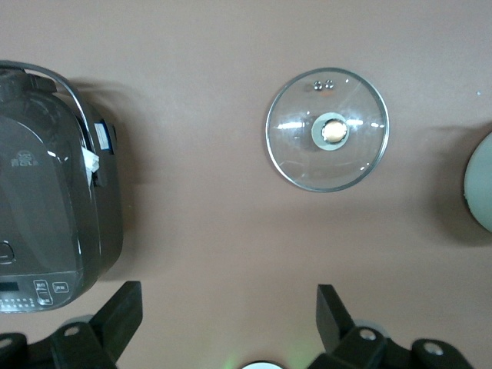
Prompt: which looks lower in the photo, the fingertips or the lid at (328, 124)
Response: The fingertips

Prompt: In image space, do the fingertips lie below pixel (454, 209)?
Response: Yes

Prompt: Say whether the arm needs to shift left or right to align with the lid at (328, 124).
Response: Right

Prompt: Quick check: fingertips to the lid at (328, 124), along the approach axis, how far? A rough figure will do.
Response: 0.38 m

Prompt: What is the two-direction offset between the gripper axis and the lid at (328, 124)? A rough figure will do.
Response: Right by 0.15 m, then up by 0.14 m

